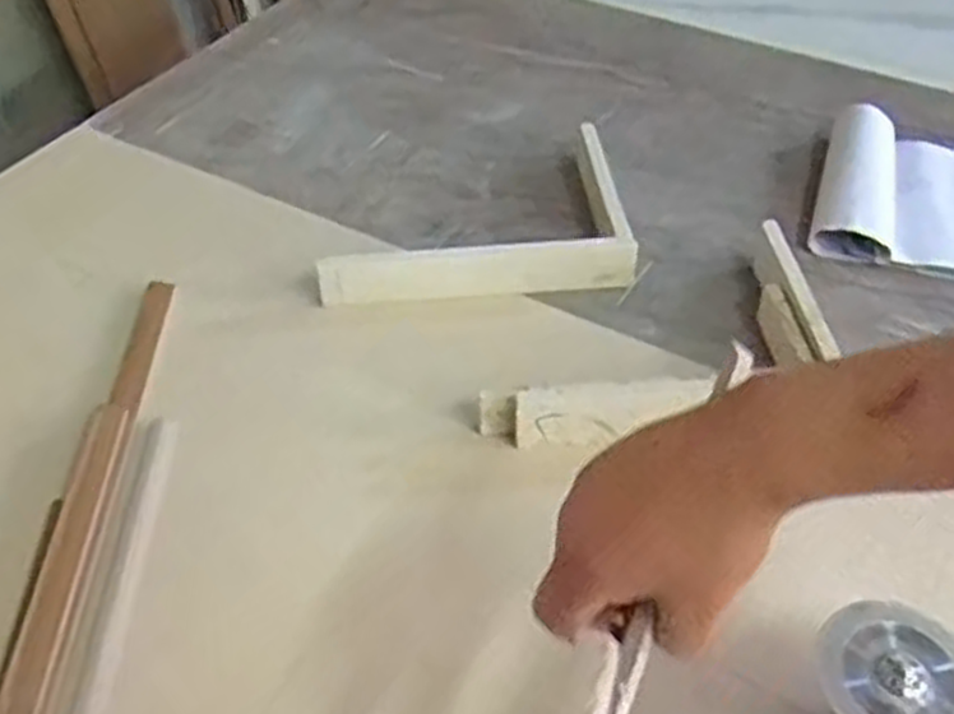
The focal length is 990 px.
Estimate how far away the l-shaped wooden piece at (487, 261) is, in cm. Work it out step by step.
Endpoints: (321, 304), (606, 157)
Actual span ~ 32.2 cm
Span in the image = sqrt((606 - 321)**2 + (304 - 157)**2) = 321 px
Depth = focal length * actual span / span in the image = 990 * 32.2 / 321 = 99.3 cm
